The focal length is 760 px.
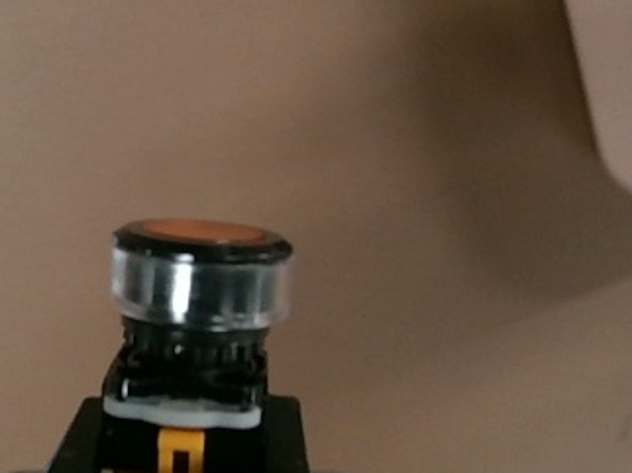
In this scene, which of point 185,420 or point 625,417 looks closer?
point 185,420

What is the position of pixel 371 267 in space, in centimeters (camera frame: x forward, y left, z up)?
(44.9, -3.1, -1.8)

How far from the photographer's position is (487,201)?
1.486 feet

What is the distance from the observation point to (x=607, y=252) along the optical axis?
0.481 meters

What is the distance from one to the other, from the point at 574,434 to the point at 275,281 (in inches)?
17.03

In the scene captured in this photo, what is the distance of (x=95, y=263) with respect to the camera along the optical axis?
411mm

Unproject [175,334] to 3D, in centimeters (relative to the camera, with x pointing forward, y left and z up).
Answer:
(13.3, 2.5, -1.7)

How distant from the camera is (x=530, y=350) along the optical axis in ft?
1.607

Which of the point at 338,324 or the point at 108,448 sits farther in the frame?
the point at 338,324

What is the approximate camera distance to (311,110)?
0.413 m

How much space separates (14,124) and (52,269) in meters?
0.082

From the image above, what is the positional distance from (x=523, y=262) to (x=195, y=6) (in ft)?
0.800

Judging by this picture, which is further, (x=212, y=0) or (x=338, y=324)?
(x=338, y=324)

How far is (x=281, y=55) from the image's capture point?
40.0 cm

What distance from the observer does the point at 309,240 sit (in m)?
0.435

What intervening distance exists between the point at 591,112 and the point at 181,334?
0.362 meters

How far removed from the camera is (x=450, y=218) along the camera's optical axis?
0.451 metres
